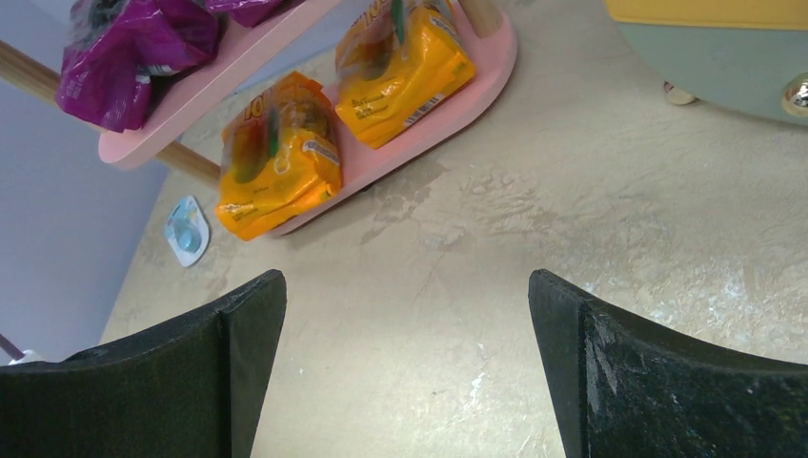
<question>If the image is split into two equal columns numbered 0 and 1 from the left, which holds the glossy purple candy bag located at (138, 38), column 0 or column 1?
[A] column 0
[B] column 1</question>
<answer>A</answer>
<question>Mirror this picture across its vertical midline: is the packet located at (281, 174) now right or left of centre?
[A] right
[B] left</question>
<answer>A</answer>
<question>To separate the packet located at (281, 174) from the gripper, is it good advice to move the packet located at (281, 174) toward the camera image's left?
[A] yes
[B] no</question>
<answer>A</answer>
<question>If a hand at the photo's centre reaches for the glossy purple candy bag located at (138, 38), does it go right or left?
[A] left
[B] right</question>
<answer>A</answer>
